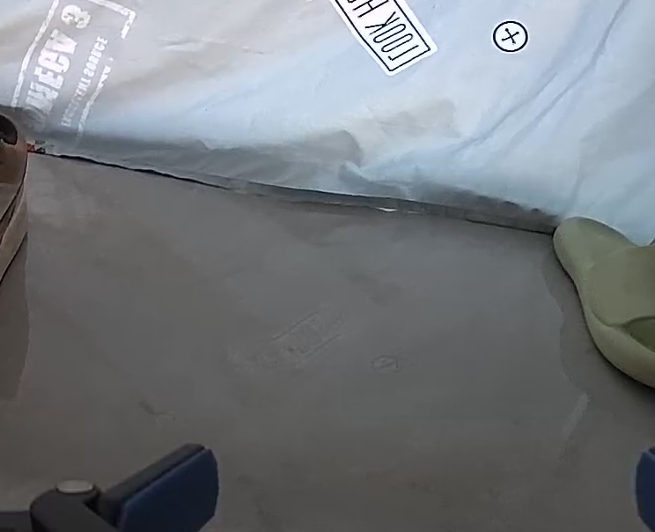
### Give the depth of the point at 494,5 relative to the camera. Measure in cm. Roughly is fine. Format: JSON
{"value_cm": 52}

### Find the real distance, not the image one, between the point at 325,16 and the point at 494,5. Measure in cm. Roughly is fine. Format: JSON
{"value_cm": 14}

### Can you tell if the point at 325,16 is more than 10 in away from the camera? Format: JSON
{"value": true}

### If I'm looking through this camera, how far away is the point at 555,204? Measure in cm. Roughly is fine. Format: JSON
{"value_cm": 65}

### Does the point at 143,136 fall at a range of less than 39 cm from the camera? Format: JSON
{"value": false}

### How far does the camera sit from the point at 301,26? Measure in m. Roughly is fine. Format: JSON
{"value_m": 0.53}

